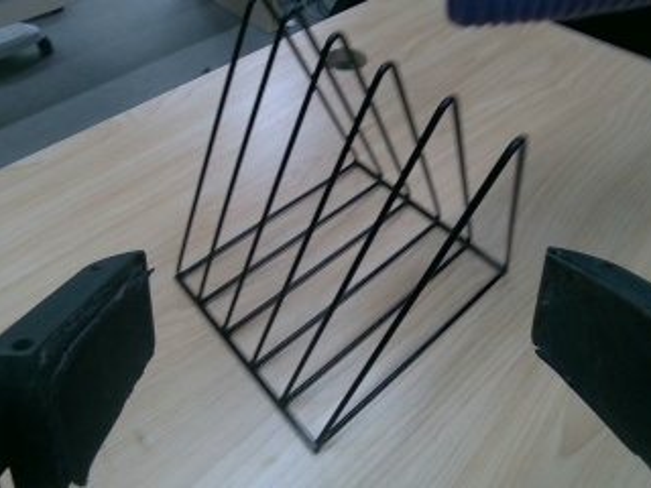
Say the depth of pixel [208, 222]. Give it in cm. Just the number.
36
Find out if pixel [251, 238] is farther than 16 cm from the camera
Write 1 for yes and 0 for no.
1
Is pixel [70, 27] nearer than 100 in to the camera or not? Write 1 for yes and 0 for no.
1
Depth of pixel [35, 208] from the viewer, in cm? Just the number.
36
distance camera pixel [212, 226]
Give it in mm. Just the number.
355
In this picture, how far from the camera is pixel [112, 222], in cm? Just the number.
36
